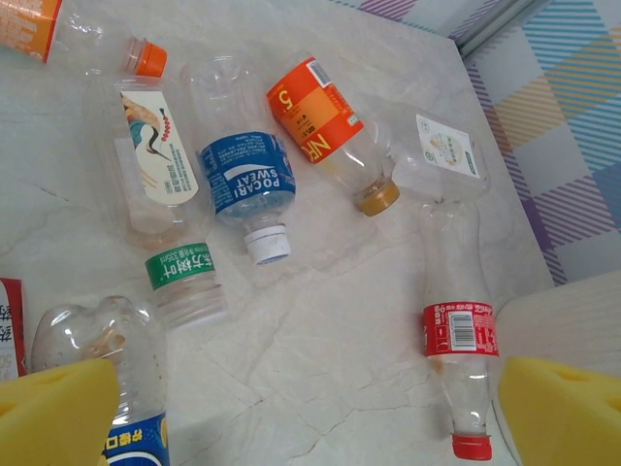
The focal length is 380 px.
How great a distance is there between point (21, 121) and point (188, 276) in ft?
0.51

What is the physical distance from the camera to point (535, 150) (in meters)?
0.61

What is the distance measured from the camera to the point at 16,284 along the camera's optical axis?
176 millimetres

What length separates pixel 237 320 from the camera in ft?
0.93

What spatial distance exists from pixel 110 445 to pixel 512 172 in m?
0.68

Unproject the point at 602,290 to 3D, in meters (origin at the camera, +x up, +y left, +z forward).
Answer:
(-0.053, -0.278, 0.353)

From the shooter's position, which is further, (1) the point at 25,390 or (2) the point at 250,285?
(2) the point at 250,285

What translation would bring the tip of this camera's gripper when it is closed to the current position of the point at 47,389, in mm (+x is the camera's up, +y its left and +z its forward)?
(5, 51, -20)

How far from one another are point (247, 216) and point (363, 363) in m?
0.16

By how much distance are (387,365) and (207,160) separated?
23.2 centimetres

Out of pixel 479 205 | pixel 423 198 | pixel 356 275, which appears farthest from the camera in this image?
pixel 479 205

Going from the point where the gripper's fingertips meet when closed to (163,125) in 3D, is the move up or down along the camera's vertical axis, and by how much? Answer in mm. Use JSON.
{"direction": "up", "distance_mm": 103}

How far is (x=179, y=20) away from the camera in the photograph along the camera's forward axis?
34.7 centimetres

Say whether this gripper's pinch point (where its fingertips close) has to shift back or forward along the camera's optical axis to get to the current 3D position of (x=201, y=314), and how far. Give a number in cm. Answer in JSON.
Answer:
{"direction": "forward", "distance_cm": 13.2}

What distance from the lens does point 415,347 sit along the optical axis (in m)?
0.36

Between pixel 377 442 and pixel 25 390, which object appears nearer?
pixel 25 390

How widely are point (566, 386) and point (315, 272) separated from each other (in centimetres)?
26.4

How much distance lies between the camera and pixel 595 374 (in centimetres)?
7.8

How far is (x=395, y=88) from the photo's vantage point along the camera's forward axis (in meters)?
0.49

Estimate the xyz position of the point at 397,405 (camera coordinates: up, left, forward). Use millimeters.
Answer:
(-149, -80, 330)

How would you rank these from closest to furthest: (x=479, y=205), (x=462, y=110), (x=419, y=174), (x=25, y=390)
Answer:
(x=25, y=390)
(x=419, y=174)
(x=479, y=205)
(x=462, y=110)

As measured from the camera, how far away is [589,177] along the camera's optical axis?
21.95 inches

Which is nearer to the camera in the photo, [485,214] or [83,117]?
[83,117]

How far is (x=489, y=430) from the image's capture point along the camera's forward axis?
1.233ft

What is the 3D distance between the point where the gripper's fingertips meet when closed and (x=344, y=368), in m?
0.24

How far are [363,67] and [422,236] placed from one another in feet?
0.74

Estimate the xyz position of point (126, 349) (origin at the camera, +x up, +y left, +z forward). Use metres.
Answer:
(-0.056, 0.087, 0.184)
